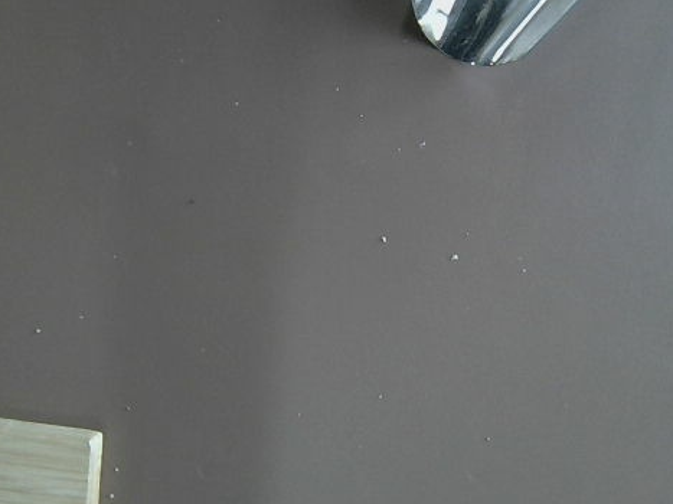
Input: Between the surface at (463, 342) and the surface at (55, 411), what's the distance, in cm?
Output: It's about 23 centimetres.
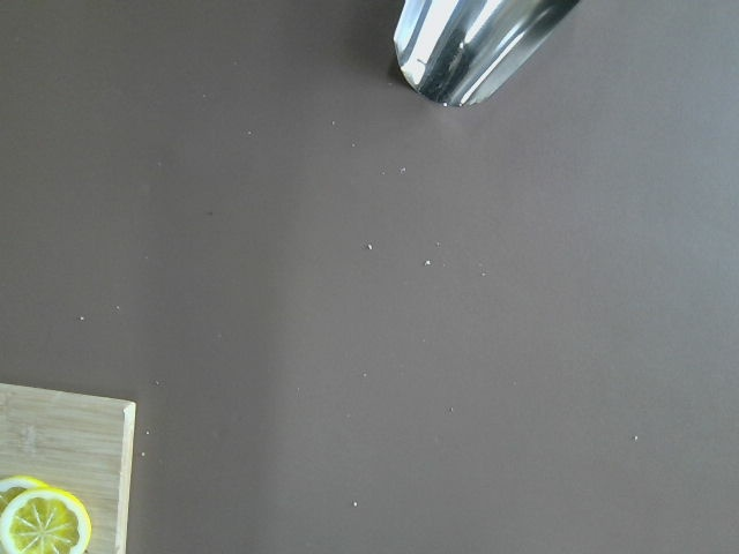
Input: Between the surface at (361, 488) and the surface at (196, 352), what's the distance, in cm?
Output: It's about 15 centimetres.
